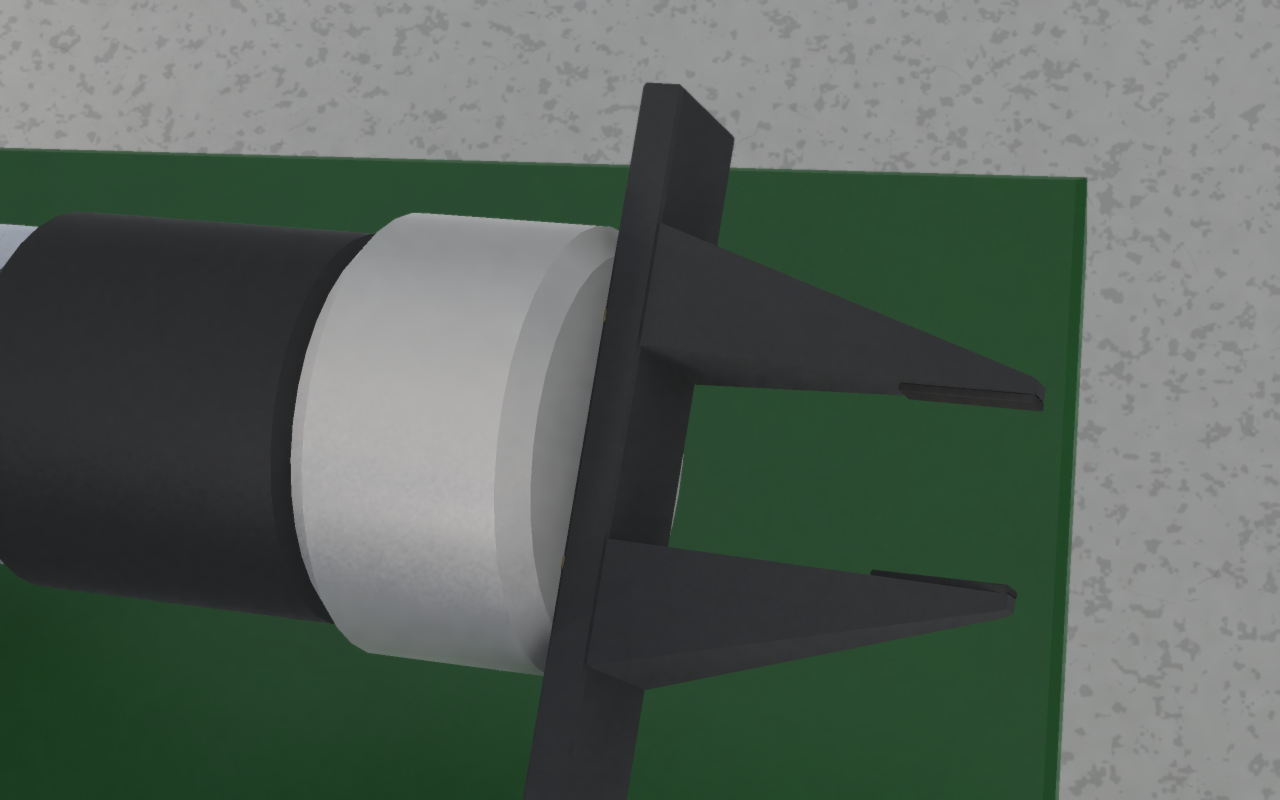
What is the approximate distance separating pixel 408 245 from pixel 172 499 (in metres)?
0.047

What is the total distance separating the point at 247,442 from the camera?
408mm

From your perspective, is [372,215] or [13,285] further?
[372,215]

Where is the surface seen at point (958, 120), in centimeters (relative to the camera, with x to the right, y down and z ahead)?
(16.7, -14.6, 159.2)

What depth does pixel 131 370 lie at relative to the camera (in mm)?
415

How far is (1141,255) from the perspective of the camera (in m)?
1.539

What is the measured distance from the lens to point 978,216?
0.560 m

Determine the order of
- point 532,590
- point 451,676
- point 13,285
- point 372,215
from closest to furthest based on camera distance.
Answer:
point 532,590 < point 13,285 < point 451,676 < point 372,215

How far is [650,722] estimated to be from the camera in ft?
1.701

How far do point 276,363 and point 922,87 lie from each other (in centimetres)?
122.4

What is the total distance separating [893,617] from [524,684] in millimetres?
142

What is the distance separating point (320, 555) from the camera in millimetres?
405

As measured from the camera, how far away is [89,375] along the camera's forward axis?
1.368 ft

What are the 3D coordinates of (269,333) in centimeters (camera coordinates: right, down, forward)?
(-5.0, -0.9, 41.0)

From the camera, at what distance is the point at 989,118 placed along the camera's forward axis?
5.218 ft

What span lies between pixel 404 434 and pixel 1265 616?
1.094 meters

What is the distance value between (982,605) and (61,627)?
0.210m

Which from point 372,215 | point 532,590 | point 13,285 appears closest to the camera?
point 532,590

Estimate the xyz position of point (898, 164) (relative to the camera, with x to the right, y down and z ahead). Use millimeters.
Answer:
(135, -123, 1584)

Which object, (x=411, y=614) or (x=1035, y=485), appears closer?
(x=411, y=614)

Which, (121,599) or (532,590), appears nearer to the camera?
(532,590)

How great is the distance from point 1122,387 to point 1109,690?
16.3 centimetres

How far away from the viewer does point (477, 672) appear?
0.527 meters
